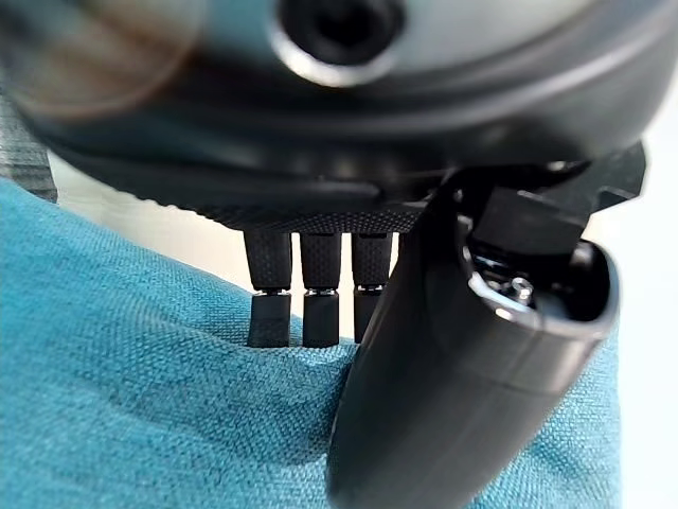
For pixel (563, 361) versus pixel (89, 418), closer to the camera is pixel (563, 361).
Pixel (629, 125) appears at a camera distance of 55 millimeters.
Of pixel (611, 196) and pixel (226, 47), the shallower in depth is pixel (226, 47).
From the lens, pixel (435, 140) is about 53 millimeters away.
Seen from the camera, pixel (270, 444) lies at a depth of 88 millimeters.
